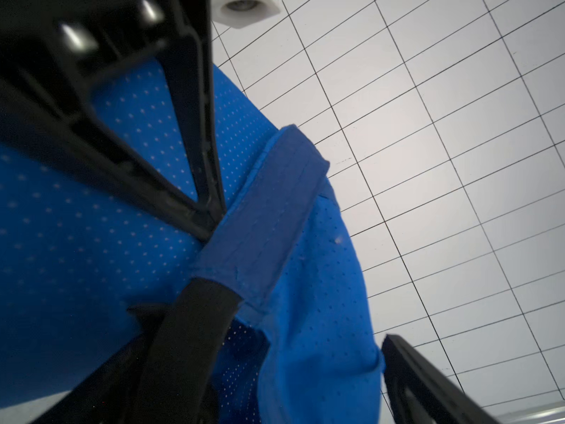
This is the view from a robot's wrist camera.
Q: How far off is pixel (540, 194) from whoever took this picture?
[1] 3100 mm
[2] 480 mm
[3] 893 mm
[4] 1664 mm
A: 2
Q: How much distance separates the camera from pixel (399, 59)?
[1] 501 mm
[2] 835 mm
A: 1
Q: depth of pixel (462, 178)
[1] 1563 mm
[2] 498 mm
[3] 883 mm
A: 2
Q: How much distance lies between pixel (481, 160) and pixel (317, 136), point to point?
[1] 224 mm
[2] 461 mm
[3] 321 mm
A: 3
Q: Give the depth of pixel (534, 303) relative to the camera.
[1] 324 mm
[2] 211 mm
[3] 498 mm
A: 3
